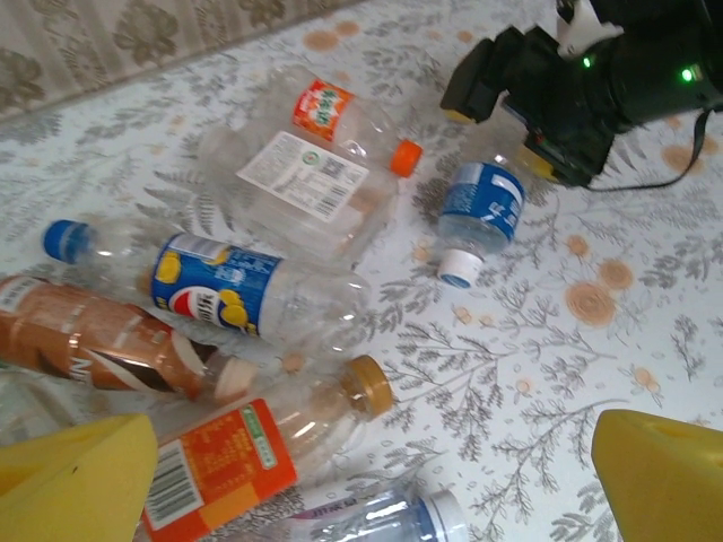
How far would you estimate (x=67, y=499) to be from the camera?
0.224 feet

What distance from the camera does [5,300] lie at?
258mm

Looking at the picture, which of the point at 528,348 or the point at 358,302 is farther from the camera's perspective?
the point at 528,348

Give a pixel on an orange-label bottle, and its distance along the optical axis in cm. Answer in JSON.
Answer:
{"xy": [243, 452], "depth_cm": 23.0}

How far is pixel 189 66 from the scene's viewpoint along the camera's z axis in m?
0.473

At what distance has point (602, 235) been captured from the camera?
38.9 centimetres

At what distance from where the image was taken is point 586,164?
32.1cm

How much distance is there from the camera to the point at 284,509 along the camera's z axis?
270mm

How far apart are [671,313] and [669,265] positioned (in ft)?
0.156

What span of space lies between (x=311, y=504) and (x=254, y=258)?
0.160m

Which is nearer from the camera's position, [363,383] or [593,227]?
[363,383]

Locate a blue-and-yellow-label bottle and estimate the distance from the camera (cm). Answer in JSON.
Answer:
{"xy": [227, 288], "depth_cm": 28.0}

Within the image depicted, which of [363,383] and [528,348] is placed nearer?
[363,383]

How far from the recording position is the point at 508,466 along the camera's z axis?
0.949 ft

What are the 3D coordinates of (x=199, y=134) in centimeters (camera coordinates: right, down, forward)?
(-16.0, -13.2, 42.3)

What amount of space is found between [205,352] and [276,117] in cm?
20.7

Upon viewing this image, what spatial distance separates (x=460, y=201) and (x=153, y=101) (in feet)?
1.088

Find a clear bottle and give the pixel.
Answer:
(384, 519)

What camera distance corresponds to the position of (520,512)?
0.276 m

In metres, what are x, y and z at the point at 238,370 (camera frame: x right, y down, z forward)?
(-0.081, 0.064, 0.282)
